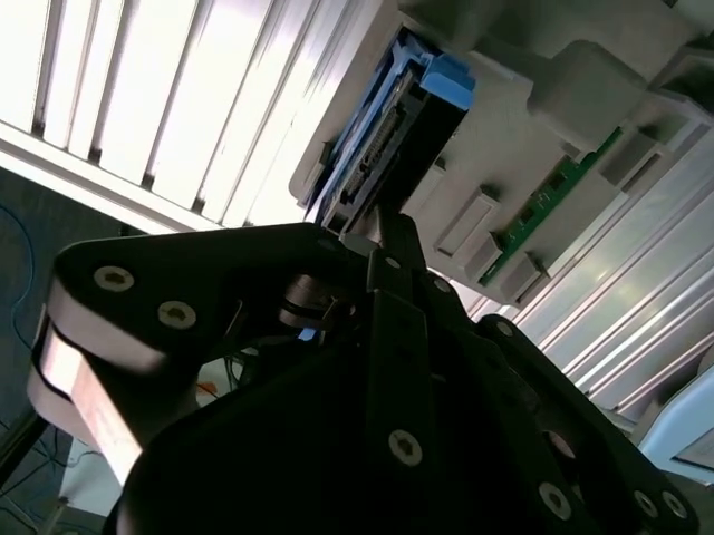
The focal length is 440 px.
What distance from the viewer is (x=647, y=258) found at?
34.5cm

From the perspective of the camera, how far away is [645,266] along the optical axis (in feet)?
1.147

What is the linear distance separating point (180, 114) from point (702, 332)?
0.463 m

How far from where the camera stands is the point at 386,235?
14.0 cm

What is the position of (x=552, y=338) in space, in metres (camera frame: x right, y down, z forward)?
(0.176, 0.066, 0.392)

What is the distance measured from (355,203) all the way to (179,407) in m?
0.103

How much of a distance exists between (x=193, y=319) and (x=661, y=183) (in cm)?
34.7

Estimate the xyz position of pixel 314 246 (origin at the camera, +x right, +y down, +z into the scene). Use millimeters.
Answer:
(-11, -5, 115)

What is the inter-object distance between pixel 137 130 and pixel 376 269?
0.871 feet

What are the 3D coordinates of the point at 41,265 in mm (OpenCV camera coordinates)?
(-978, 3, 1359)

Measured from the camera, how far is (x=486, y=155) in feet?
0.980

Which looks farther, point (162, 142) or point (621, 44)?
point (162, 142)

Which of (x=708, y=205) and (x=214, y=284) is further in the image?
(x=708, y=205)

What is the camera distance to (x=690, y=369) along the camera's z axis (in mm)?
408

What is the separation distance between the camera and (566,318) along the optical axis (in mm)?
379

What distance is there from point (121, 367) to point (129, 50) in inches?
10.87

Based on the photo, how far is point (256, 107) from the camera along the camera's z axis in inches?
11.64

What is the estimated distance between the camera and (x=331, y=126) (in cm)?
29.6

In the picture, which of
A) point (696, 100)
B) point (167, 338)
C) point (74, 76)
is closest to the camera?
point (167, 338)

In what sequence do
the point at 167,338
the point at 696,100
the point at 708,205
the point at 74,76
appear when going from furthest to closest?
the point at 708,205 → the point at 74,76 → the point at 696,100 → the point at 167,338

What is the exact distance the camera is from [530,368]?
0.114m

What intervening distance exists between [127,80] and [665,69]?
0.340 meters

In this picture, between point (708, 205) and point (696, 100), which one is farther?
point (708, 205)
